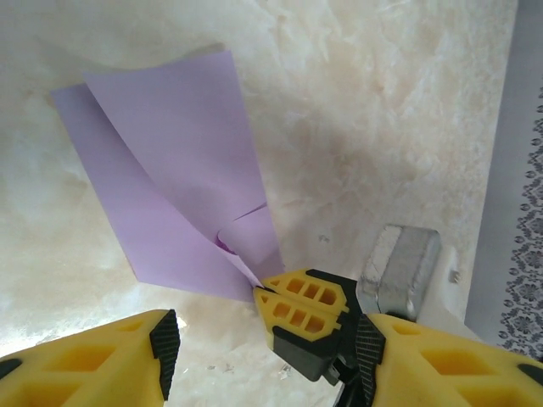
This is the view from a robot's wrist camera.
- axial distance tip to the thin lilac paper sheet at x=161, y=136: 10.9 cm
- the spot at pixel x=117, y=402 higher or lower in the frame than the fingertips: Lower
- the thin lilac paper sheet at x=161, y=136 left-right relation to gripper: Left
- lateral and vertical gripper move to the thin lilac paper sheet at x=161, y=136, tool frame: 5.8 cm left, 2.7 cm up
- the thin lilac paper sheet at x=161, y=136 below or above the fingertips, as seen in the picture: Above
